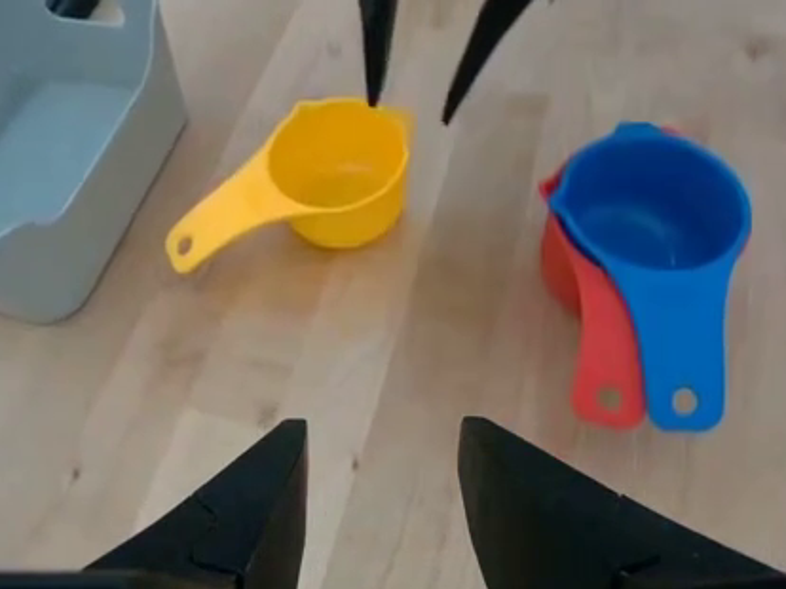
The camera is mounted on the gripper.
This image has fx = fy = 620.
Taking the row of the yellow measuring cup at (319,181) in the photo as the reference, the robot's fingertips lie below it.
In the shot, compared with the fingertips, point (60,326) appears higher.
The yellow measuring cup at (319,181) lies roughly 27 cm from the fingertips.
